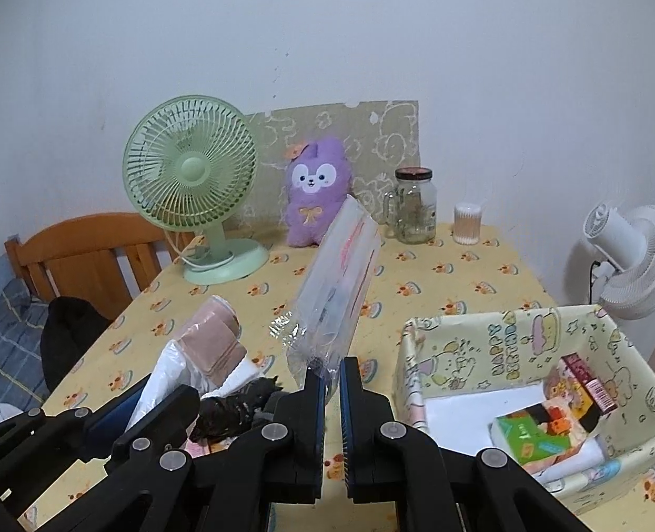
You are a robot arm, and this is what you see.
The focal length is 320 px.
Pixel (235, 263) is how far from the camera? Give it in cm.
57.4 cm
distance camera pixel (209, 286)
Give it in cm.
54.3 cm
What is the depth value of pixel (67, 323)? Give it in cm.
66.8 cm
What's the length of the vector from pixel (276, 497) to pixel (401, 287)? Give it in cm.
42.9 cm
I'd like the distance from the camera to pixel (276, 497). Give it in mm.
62 mm
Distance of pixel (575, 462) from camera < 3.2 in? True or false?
False
